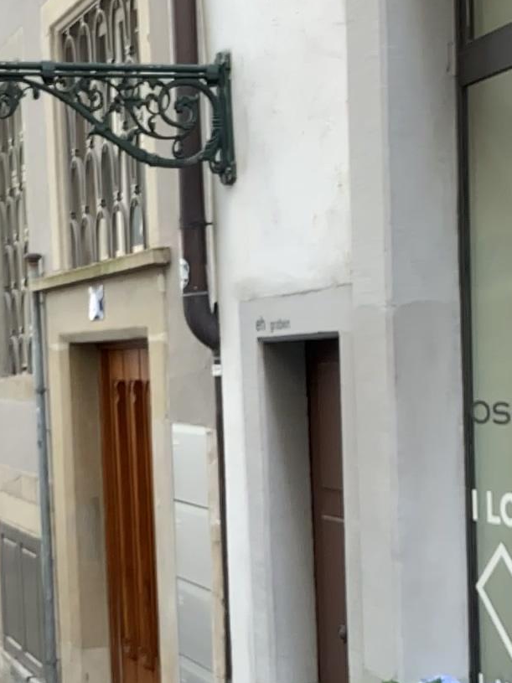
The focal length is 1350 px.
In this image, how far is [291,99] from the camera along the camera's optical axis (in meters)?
4.23

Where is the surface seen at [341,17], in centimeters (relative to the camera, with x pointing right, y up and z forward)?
(23, 89, 382)

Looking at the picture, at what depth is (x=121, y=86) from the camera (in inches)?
182

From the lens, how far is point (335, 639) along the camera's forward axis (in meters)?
4.52

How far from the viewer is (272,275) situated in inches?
173

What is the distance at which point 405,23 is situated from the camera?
372cm

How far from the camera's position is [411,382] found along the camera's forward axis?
3697 mm

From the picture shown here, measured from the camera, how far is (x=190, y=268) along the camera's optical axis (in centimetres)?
494

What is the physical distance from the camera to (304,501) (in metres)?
4.58

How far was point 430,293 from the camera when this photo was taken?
12.3ft
